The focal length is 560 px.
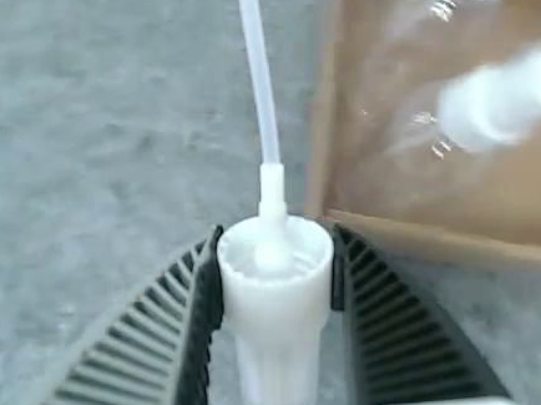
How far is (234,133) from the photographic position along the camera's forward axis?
258 mm

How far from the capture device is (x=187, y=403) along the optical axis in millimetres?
90

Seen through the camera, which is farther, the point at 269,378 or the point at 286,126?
the point at 286,126

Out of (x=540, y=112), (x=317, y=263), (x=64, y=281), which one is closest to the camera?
(x=317, y=263)

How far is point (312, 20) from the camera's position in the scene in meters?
0.273

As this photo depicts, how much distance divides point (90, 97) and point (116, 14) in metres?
0.043

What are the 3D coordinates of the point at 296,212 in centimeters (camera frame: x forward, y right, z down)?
(25.2, 1.2, 0.5)

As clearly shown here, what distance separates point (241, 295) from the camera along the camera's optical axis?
120 millimetres

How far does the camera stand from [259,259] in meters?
0.123

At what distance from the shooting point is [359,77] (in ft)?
0.926

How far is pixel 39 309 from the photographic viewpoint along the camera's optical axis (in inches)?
9.36

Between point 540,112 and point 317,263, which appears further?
point 540,112

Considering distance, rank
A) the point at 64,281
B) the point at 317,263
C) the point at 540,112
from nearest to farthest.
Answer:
1. the point at 317,263
2. the point at 540,112
3. the point at 64,281

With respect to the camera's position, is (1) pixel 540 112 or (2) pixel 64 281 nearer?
(1) pixel 540 112

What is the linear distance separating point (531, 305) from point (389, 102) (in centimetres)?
11.7

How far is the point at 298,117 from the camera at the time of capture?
0.262 metres

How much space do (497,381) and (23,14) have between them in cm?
26.1

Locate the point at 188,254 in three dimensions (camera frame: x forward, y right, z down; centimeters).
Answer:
(12.3, -1.8, 1.1)

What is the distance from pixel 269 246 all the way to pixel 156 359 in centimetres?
3.8

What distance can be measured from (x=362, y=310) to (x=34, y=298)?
17.8cm

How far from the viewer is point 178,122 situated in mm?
258

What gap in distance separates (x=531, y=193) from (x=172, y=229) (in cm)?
18.0

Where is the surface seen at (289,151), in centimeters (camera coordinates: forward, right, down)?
(25.8, 0.9, -2.4)
